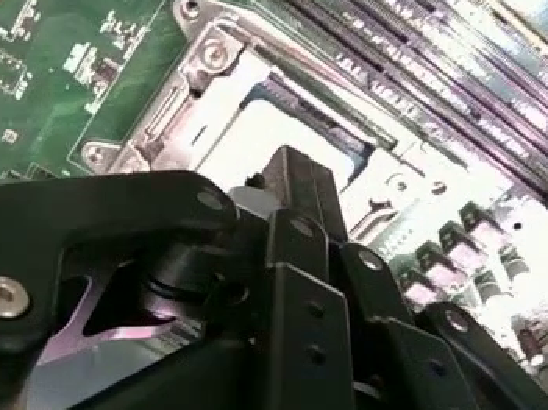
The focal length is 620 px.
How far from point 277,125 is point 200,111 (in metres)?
0.023

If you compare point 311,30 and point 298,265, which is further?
point 311,30

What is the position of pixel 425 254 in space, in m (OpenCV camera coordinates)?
(0.052, 0.017, 0.216)

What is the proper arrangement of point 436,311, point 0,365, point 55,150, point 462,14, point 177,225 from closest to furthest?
point 0,365
point 177,225
point 436,311
point 462,14
point 55,150

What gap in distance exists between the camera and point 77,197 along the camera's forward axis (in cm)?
9.7

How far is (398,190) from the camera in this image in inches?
7.78

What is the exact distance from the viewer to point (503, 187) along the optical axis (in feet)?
0.662

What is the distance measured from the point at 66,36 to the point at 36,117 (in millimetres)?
29

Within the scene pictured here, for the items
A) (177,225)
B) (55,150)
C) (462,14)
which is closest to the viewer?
(177,225)

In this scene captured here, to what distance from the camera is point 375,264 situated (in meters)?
0.129

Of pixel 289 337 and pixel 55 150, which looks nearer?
pixel 289 337

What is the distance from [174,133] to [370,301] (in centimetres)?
9.5

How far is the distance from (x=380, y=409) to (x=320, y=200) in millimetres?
59

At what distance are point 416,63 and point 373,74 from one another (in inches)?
0.48

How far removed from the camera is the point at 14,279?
0.076 metres

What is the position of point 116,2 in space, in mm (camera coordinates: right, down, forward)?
(-44, -57, 173)

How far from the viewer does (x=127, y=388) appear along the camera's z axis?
0.245ft

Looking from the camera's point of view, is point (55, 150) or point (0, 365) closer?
point (0, 365)

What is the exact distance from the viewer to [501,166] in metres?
0.194

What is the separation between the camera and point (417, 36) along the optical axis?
17.5 cm

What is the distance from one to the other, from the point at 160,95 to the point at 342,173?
2.36 inches

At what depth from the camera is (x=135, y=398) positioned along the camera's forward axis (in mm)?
73

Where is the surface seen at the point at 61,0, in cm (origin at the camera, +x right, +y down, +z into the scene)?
(-6.0, -5.8, 17.3)
